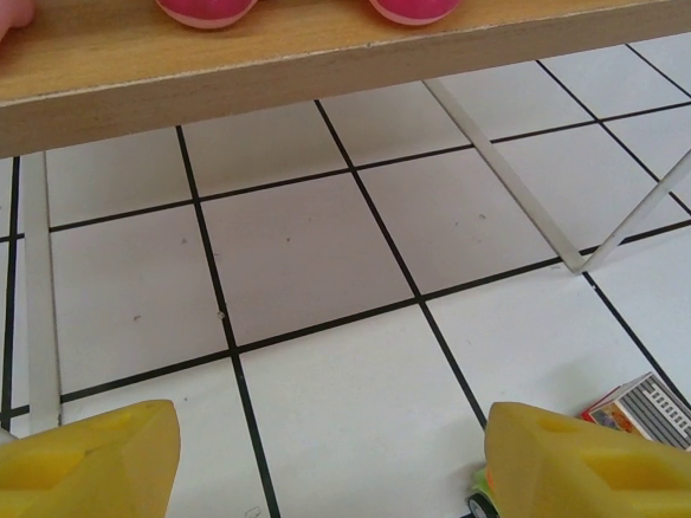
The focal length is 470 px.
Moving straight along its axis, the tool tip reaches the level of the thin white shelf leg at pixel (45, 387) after 8.9 cm.
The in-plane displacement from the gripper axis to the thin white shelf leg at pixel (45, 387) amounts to 12.7 cm left and 7.3 cm down.
